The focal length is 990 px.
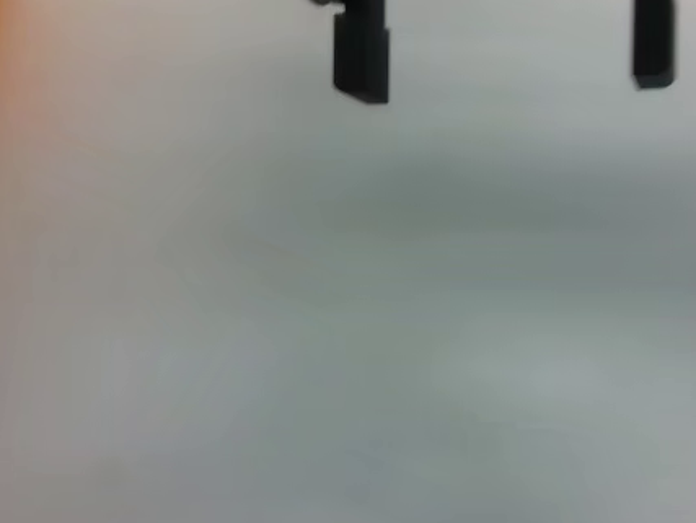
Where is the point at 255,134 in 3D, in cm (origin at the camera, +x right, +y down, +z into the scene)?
(-3.2, -4.4, 34.9)

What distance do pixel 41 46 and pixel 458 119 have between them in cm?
15.8

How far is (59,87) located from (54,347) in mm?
115

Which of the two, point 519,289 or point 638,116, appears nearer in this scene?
point 519,289

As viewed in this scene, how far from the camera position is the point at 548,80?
1.209 feet

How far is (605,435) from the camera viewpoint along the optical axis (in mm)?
276

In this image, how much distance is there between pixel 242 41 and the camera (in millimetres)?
380

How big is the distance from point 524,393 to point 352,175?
0.323ft

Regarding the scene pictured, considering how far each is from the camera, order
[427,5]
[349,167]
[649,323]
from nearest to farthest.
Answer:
[649,323] → [349,167] → [427,5]

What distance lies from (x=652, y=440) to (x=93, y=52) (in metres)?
0.241

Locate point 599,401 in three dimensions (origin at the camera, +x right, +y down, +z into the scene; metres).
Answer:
(0.072, 0.040, 0.283)

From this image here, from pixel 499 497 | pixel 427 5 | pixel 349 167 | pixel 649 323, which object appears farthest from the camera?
pixel 427 5

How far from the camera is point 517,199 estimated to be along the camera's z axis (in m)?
0.331

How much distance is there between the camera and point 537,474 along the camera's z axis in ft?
0.880

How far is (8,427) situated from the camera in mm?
275

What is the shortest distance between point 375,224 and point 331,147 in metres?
0.038

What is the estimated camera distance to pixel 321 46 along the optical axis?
1.245ft

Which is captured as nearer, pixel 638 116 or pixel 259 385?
pixel 259 385

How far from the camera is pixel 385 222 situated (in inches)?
12.77

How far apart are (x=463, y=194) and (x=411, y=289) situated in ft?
0.144

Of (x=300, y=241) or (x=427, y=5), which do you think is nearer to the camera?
(x=300, y=241)

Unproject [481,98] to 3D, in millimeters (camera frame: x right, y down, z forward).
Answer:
(48, -59, 362)

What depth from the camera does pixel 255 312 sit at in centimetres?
30.1
